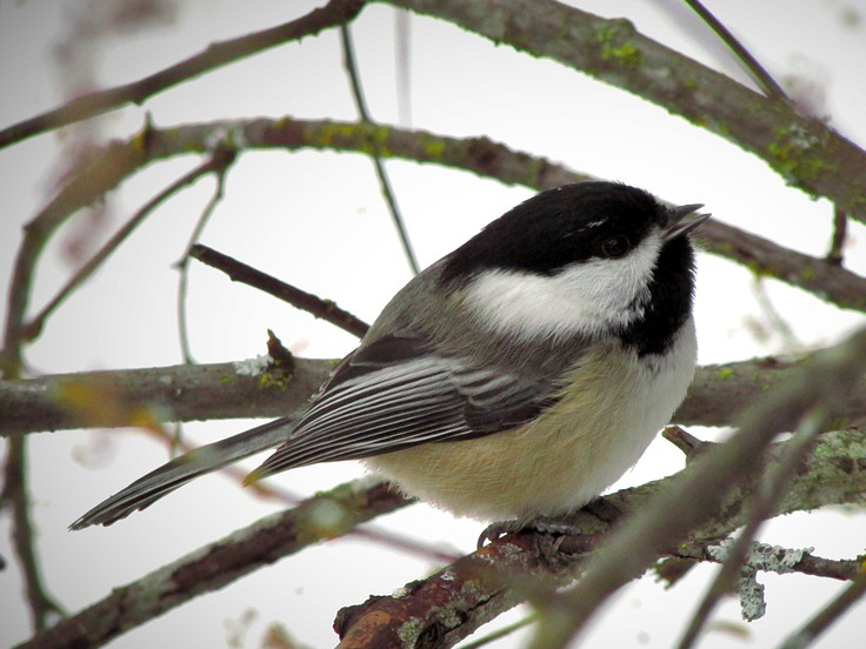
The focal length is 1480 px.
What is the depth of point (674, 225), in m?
0.286
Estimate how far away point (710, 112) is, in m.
0.296
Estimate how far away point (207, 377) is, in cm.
29.5
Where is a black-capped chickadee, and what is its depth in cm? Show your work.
Position in the image: (499, 365)
Opposite edges: (75, 524), (692, 275)
Size in pixels = sqrt((692 - 75)**2 + (524 - 275)**2) = 665 px
Real size ~ 12.5 cm
Depth = focal length * real size / size in pixels = 1480 * 12.5 / 665 = 27.8 cm
